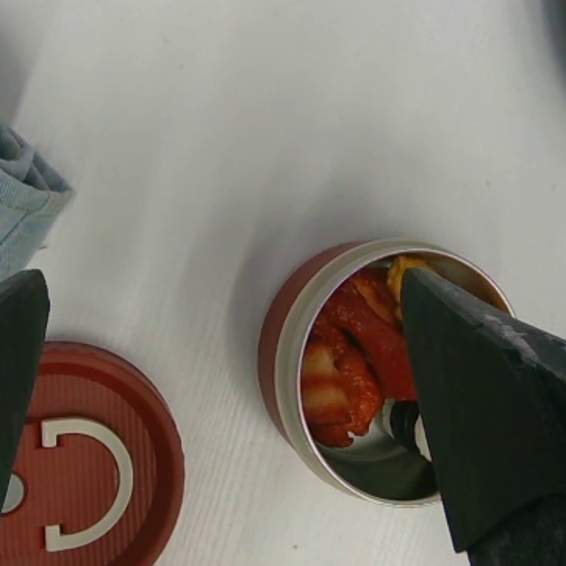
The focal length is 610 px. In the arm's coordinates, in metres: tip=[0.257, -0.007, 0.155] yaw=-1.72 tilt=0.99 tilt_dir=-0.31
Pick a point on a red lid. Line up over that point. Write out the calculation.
Red lid: pixel (93, 501)
Where the gripper would land: (152, 273)
Offset right in the image ≈ -0.027 m
Offset up in the image ≈ -0.096 m
Image right, in the arm's axes = (cos(yaw), sin(yaw)) = (cos(-1.72), sin(-1.72)) = (-0.149, -0.989)
Image up, in the arm's axes = (-sin(yaw), cos(yaw)) = (0.989, -0.149)
Move = offset right × image right + offset up × image up = -0.027 × (-0.149, -0.989) + (-0.096) × (0.989, -0.149) = (-0.091, 0.041) m
Target = tip + move = (0.257, -0.007) + (-0.091, 0.041) = (0.166, 0.034) m
Length of the move = √((-0.091)² + 0.041²) = 0.100 m
Lined up already (within 0.02 m)? 0.100 ≥ 0.02, so no
